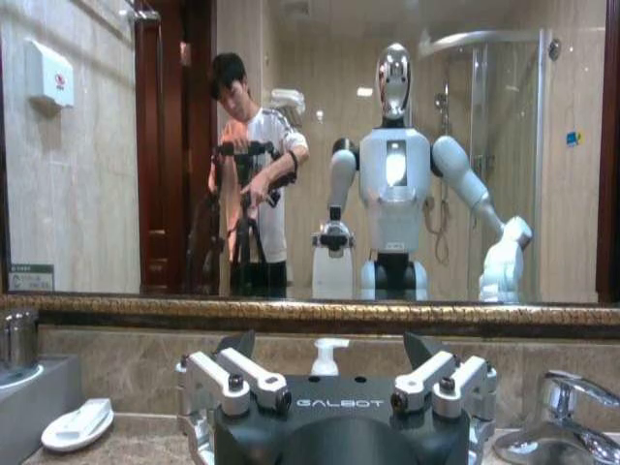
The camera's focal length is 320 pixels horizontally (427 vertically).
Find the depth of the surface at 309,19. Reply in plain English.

The camera is 7.9 feet from the surface at 309,19.

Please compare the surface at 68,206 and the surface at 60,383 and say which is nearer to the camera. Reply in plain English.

The surface at 60,383 is closer.

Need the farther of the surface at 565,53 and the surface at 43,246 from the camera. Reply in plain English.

The surface at 565,53 lies farther out.

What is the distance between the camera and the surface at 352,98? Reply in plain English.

That's 6.8 feet.

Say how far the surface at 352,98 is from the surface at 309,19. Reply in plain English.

2.3 feet or so.

